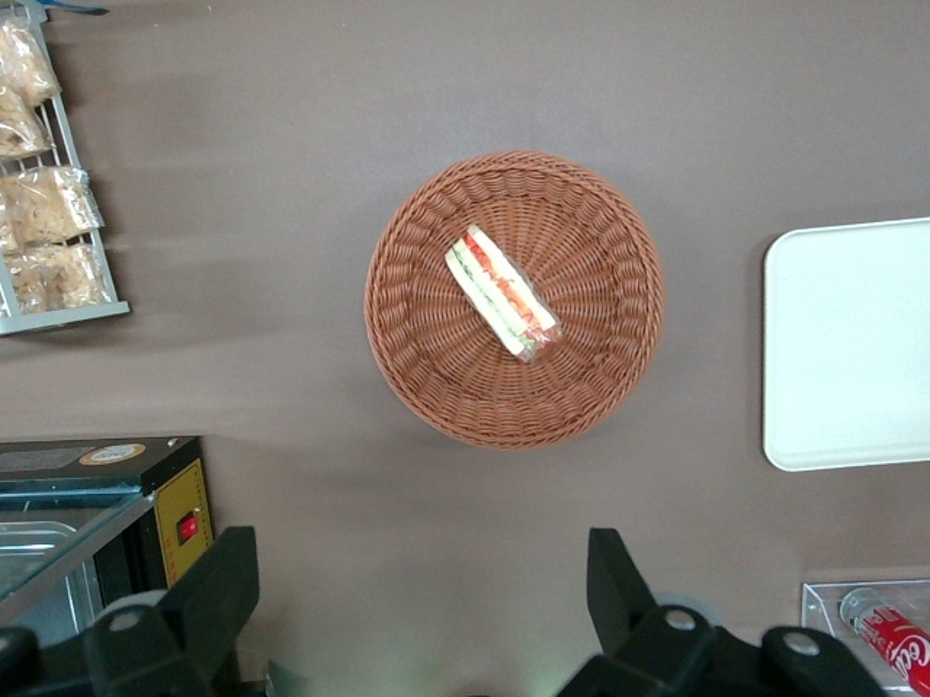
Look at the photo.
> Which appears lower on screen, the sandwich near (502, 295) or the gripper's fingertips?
The gripper's fingertips are lower in the shot.
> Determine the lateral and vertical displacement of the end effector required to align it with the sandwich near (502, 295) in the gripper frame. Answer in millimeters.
Move the gripper 44 mm to the right and 48 mm up.
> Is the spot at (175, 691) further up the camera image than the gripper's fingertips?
No.
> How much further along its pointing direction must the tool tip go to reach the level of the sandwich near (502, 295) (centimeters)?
Estimated 35.9 cm.
